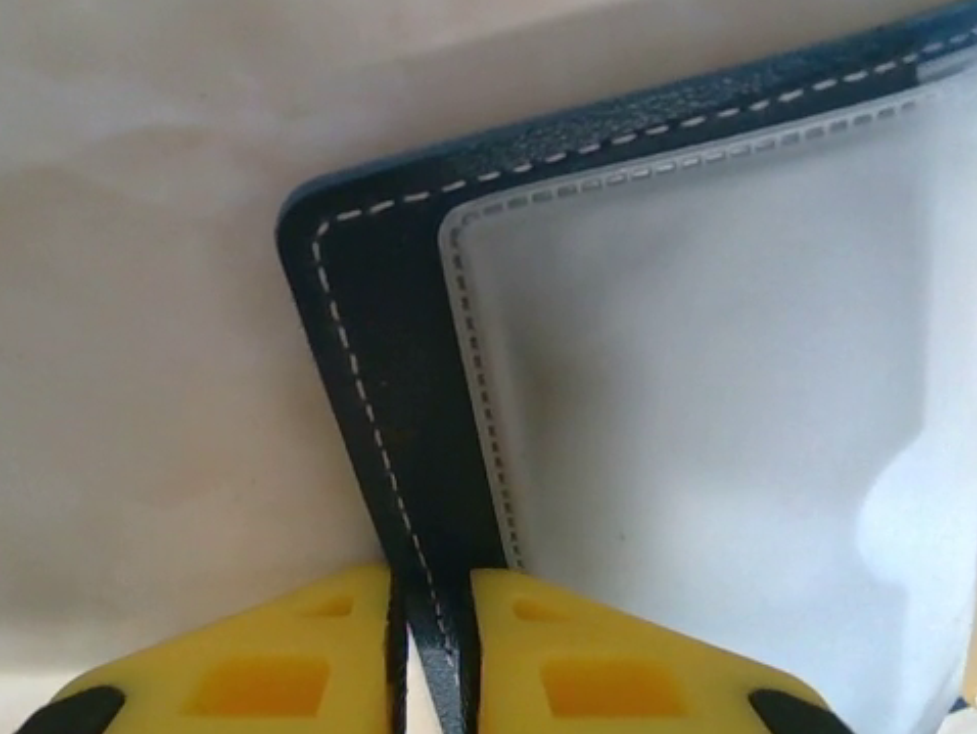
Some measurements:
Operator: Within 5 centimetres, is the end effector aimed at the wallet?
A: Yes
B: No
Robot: A: Yes
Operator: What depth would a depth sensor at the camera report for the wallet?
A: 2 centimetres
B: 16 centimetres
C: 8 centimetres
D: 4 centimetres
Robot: C: 8 centimetres
